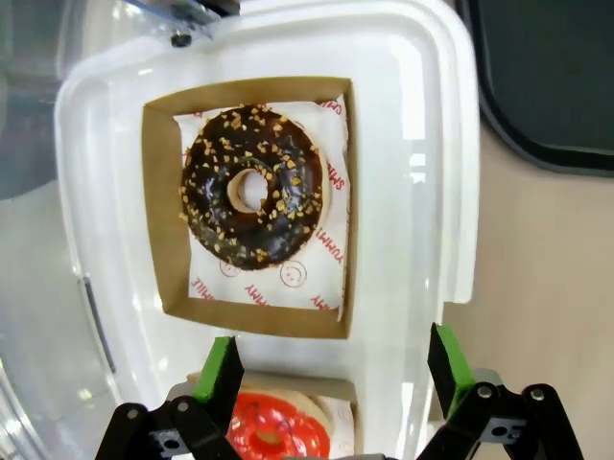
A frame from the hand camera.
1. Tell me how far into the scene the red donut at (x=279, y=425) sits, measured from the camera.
22.1 centimetres
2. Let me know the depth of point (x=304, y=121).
19.9 centimetres
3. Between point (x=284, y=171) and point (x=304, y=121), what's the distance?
4.3 centimetres
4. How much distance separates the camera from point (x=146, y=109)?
19.2 centimetres
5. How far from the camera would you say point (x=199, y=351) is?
26.6 centimetres
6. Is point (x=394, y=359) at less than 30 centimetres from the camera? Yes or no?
Yes
